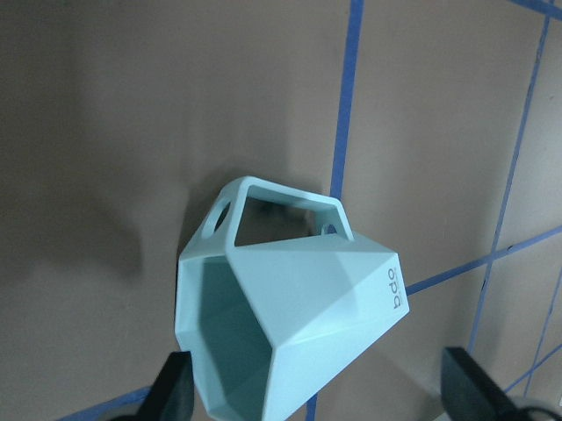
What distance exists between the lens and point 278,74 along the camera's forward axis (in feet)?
0.68

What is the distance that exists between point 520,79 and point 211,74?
0.31 metres

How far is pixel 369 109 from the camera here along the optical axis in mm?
254

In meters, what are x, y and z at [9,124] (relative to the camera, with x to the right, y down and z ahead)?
(-0.097, -0.031, 0.144)

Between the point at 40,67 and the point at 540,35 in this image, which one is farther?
the point at 540,35

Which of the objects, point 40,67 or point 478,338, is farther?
point 478,338

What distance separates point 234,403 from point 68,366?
78 millimetres

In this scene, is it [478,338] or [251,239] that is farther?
[478,338]

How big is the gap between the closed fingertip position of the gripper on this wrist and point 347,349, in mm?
32

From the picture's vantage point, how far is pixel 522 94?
1.220 ft

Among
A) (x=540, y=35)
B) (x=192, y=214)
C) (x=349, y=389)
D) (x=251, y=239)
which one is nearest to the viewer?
(x=192, y=214)

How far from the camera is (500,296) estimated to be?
1.561ft

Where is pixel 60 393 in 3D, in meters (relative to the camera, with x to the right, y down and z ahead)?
(-0.101, 0.082, 0.183)

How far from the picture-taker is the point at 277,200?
0.22m

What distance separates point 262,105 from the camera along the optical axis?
20.6 cm

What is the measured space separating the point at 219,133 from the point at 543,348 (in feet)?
2.30

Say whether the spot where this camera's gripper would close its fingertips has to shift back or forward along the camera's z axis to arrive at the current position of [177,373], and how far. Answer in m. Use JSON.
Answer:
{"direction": "back", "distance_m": 0.032}

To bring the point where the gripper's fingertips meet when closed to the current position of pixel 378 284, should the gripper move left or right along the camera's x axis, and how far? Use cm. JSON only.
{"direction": "right", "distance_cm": 3.6}

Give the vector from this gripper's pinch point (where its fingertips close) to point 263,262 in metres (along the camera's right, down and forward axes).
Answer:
(-0.021, -0.036, 0.012)

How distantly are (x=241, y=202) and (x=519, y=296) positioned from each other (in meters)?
0.47

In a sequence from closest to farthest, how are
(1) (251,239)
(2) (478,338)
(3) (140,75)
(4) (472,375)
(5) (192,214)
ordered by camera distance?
(4) (472,375) → (3) (140,75) → (5) (192,214) → (1) (251,239) → (2) (478,338)

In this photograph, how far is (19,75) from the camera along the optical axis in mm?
142

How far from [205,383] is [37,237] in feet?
0.34

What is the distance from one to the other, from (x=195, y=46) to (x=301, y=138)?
0.08 m

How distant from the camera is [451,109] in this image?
0.31 meters

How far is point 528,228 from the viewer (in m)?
0.47

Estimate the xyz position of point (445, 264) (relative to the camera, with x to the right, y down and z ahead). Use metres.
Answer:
(0.148, 0.048, 0.372)
